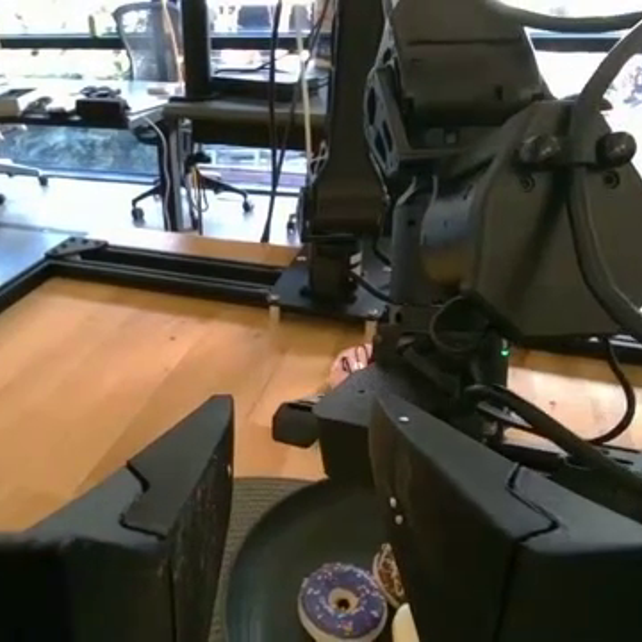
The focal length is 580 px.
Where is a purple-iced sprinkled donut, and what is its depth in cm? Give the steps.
Location: (343, 609)
Edges: (298, 602), (386, 602)
Size in pixels = 386 − 298 = 88 px
Actual size ≈ 5.0 cm
Distance = focal length × actual size ÷ size in pixels = 580 × 5.0 ÷ 88 = 33.0 cm
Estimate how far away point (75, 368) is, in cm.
58.5
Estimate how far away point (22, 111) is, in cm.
204.5
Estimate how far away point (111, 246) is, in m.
0.798
